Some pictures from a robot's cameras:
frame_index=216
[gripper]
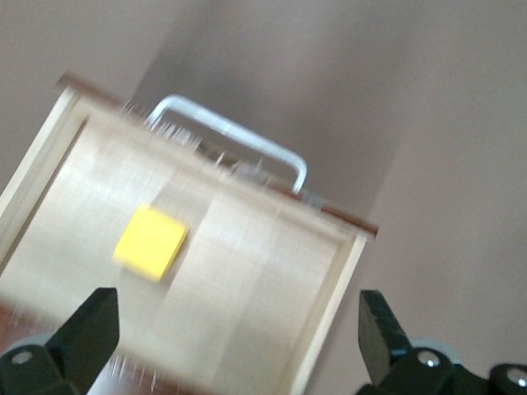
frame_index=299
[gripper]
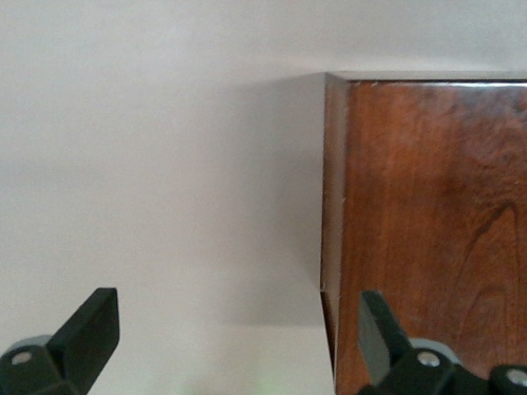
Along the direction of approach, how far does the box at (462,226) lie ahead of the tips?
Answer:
9.0 inches.
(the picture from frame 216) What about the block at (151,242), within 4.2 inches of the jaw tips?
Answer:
No.
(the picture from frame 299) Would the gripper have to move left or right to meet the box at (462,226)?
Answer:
Right.
